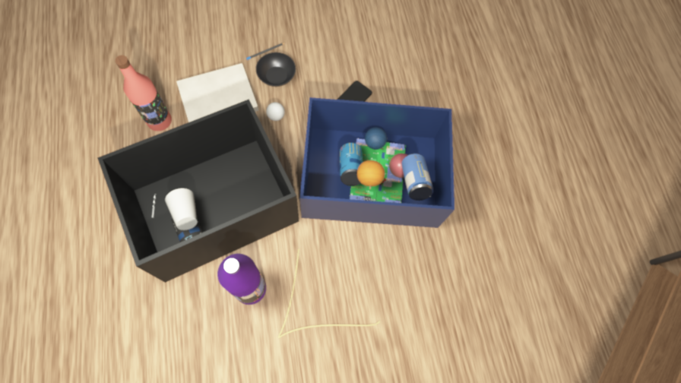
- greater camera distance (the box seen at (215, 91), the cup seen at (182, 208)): box
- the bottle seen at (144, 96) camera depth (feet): 4.1
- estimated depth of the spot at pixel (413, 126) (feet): 4.6
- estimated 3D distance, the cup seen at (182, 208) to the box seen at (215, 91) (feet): 1.4
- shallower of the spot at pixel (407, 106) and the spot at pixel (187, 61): spot at pixel (407, 106)
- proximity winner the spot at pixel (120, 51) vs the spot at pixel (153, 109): spot at pixel (153, 109)
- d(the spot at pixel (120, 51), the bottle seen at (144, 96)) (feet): 1.3
